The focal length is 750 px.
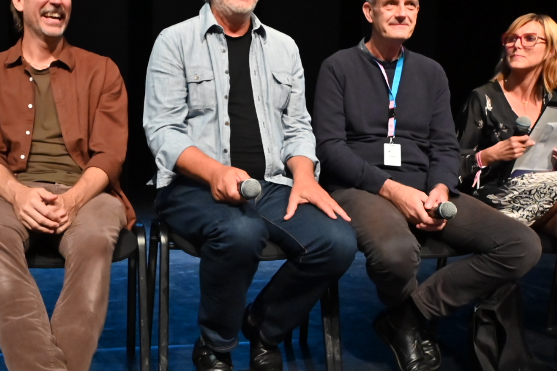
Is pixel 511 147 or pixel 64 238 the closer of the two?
pixel 64 238

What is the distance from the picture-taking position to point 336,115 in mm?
2626

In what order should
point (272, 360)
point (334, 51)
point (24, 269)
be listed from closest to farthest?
point (24, 269)
point (272, 360)
point (334, 51)

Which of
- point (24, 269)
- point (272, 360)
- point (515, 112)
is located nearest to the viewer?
point (24, 269)

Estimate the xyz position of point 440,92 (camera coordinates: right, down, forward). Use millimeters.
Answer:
(584, -339, 2760)

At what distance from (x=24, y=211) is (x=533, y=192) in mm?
1677

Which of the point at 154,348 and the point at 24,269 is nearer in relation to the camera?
the point at 24,269

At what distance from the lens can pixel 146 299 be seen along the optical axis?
2.25 m

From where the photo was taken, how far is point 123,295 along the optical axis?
3351 mm

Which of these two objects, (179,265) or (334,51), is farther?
(334,51)

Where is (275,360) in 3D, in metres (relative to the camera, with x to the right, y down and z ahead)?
(-0.01, 0.57, 2.45)

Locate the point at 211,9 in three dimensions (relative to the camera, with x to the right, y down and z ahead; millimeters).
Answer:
(-227, -600, 2533)

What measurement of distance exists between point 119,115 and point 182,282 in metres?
1.30

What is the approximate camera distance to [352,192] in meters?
2.54

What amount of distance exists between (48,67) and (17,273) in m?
0.78

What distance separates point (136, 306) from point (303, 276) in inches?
30.9

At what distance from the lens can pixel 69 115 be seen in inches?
94.0

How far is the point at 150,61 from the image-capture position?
242 centimetres

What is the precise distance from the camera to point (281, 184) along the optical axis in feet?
8.23

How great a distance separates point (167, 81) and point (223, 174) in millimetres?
422

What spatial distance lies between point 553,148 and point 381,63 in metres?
0.70

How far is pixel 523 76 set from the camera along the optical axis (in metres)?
3.00

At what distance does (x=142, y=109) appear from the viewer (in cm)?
651
